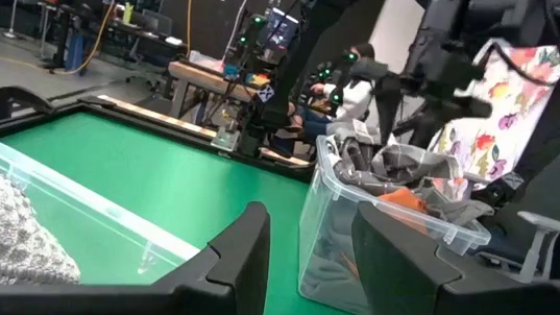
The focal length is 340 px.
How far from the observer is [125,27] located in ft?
10.84

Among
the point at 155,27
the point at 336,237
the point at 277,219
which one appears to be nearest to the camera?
the point at 336,237

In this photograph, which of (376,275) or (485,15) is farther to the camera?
(485,15)

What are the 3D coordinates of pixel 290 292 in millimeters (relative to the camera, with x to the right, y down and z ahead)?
(12, 155, 386)

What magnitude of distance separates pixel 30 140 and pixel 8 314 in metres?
0.69

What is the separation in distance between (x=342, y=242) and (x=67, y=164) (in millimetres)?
475

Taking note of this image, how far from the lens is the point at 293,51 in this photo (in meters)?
0.67

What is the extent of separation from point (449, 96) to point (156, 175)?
500 mm

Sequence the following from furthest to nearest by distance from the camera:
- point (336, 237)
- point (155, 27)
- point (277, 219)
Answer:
point (155, 27) > point (277, 219) > point (336, 237)

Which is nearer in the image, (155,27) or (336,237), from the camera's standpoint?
(336,237)

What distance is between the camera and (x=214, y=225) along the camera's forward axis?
529 millimetres

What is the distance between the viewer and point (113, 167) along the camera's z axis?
60.4 cm

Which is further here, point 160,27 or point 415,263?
point 160,27

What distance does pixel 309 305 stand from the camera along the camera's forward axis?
377 millimetres

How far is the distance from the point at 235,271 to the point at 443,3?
45.7cm

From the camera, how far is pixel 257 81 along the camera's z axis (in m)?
0.77

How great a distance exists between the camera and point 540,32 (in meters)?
0.37

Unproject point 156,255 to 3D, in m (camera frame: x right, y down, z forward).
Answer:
(-0.046, 0.036, 0.125)

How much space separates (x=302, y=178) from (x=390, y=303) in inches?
30.28

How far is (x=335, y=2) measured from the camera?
623 millimetres

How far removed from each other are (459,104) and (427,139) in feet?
0.19

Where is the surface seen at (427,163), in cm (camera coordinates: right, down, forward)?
(19.2, 0.8, 44.0)

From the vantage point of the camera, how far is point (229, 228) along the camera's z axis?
8.4cm
